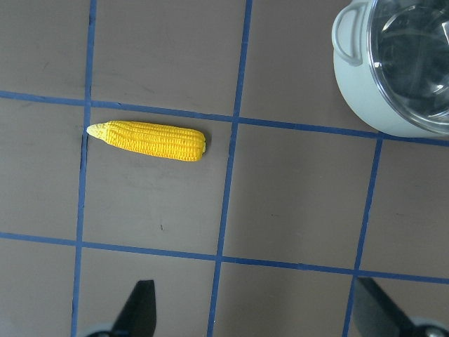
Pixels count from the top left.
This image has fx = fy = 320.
### Find the left/right offset of the corn at (147, 138) relative to the tips of the gripper.
(A) right 13 centimeters
(B) left 13 centimeters
B

### how much further does the gripper need to advance to be level with the corn at (147, 138)
(A) 59 centimeters
(B) 33 centimeters
(C) 19 centimeters
(D) 11 centimeters
B

